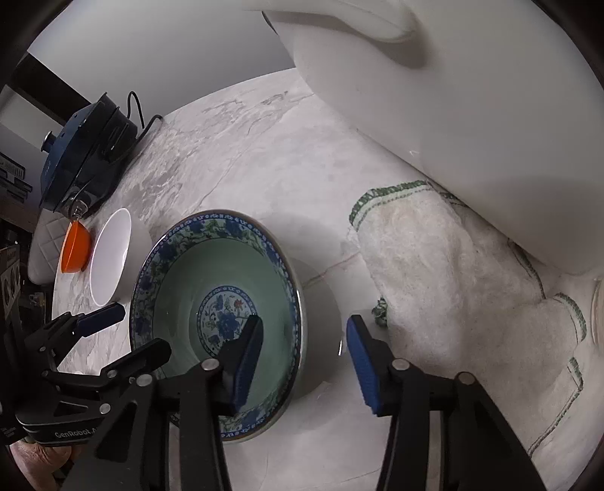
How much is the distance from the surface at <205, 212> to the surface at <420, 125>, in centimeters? about 13.2 cm
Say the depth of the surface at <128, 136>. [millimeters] about 304 mm
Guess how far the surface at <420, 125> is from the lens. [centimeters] about 7.6 cm
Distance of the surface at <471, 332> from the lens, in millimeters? about 92 mm
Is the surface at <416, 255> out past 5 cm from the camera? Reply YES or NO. YES
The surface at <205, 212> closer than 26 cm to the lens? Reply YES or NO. YES
